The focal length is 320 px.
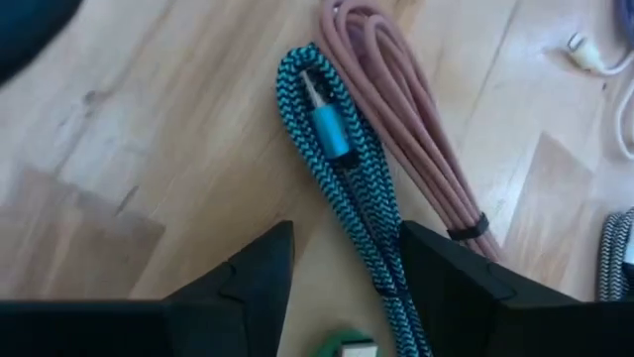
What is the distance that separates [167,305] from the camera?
0.04m

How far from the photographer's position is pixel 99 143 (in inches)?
3.48

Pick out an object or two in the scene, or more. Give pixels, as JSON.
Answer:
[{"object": "pink cable", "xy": [406, 129]}, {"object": "teal cable", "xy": [341, 188]}]

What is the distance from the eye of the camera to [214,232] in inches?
3.89

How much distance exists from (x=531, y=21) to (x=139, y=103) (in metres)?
0.18

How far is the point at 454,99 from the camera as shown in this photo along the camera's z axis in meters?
0.14

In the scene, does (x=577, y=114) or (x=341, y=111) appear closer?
(x=341, y=111)

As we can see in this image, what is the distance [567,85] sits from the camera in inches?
6.47

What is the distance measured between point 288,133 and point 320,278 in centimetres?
5.1

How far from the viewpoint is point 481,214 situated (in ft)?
0.38

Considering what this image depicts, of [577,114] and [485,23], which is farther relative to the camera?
[577,114]

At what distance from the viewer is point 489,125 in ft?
0.47

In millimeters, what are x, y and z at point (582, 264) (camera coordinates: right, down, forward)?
(137, 43, 165)

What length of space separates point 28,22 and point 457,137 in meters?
0.15

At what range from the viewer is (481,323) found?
62mm

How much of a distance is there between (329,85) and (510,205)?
10.6 cm

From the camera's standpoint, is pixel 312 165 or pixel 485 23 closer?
pixel 312 165

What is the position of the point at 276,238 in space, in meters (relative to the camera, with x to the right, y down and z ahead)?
(-0.012, 0.016, 0.090)
